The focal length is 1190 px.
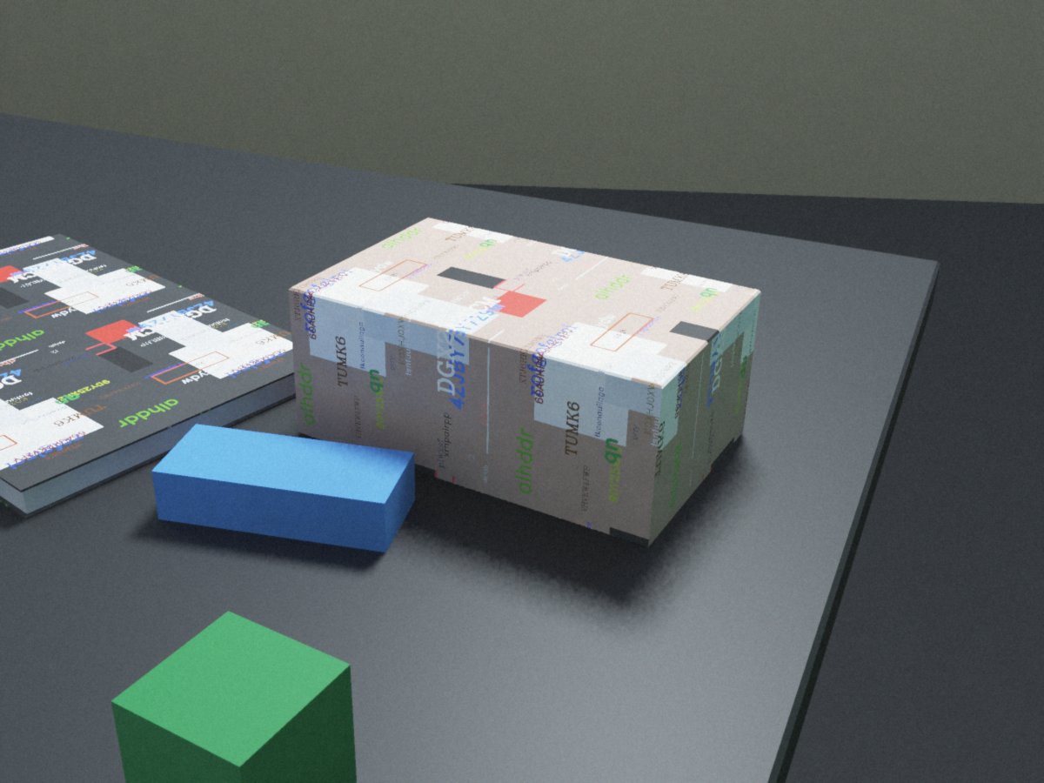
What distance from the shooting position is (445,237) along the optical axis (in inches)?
20.47

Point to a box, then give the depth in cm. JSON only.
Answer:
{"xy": [528, 371], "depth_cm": 42.4}

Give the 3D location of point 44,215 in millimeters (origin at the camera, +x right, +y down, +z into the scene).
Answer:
(-293, -108, 728)

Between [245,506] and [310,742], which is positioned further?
[245,506]

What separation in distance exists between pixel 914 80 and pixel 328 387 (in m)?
3.144

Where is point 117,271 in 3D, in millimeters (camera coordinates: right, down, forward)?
(-210, -62, 616)

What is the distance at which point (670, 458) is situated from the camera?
0.426m

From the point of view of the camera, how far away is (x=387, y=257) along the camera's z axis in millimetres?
498

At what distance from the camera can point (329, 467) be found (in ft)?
1.424

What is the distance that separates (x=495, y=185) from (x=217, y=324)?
9.658 feet

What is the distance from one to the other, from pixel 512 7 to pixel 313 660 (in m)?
3.119

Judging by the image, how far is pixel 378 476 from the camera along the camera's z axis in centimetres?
42.9

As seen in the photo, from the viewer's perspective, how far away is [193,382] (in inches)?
20.02

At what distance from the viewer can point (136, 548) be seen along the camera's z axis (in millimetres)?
422

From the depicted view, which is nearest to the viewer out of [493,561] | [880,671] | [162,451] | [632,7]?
[493,561]

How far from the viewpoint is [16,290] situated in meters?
0.592

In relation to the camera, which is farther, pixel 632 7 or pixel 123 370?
pixel 632 7

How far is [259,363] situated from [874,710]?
48.90 inches
